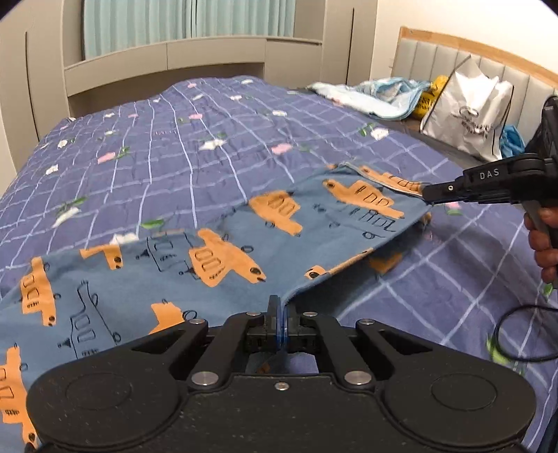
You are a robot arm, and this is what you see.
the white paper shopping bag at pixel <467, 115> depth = 0.615 meters.
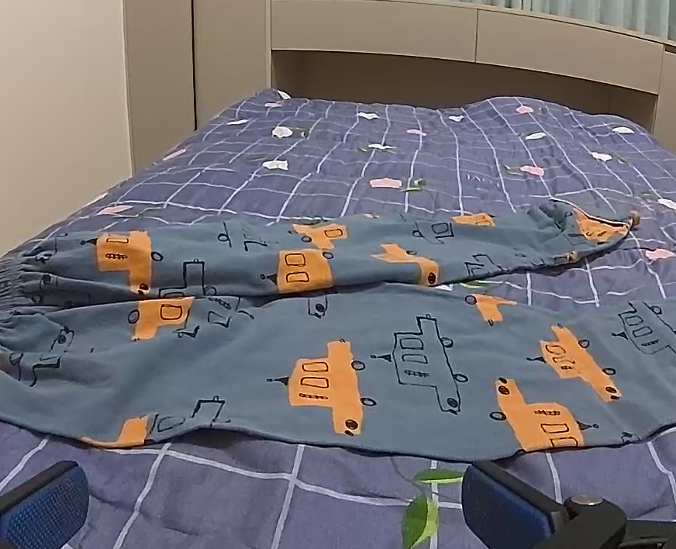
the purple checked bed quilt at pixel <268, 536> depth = 0.234 meters.
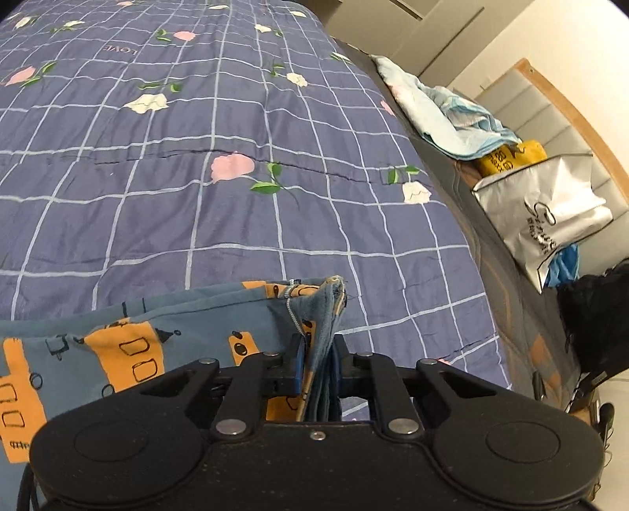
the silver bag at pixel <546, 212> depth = 0.531 meters.
